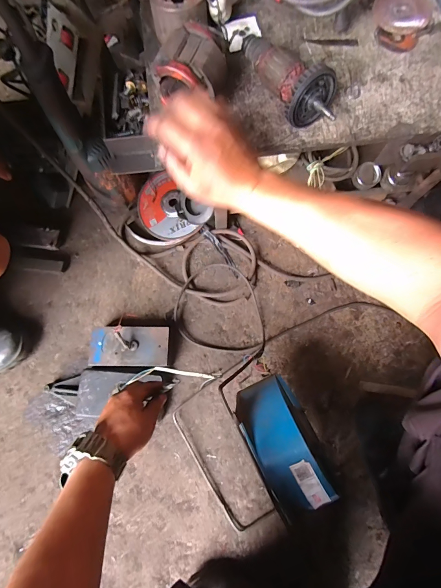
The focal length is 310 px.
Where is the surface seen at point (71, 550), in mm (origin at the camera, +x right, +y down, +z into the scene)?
(-141, 243, 298)

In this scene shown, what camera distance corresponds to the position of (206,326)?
703 millimetres

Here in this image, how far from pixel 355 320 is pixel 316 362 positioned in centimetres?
13.0

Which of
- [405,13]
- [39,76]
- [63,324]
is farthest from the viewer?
[63,324]

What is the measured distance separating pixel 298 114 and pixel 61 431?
0.723 metres

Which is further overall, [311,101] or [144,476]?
[144,476]

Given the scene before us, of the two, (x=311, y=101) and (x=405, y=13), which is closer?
(x=311, y=101)

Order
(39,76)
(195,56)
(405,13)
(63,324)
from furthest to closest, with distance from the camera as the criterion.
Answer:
(63,324) > (405,13) > (39,76) > (195,56)

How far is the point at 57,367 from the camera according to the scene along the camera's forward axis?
0.678 metres

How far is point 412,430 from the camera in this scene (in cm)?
33.3

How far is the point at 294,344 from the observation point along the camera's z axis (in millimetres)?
690

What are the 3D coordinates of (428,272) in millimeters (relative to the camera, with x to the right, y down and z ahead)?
(184, -19, 279)

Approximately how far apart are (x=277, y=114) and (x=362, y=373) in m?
0.527

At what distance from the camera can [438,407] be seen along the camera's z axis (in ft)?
0.998

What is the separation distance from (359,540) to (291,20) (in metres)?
0.931

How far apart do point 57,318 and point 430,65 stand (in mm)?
832

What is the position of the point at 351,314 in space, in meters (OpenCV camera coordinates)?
(0.291, 0.045, 0.701)

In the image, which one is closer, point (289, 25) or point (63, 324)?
point (289, 25)

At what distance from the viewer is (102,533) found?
1.084 ft

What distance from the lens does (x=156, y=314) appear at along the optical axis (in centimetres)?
71.4

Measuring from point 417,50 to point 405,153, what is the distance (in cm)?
16.8

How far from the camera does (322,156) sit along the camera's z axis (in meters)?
0.636

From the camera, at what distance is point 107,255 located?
745mm
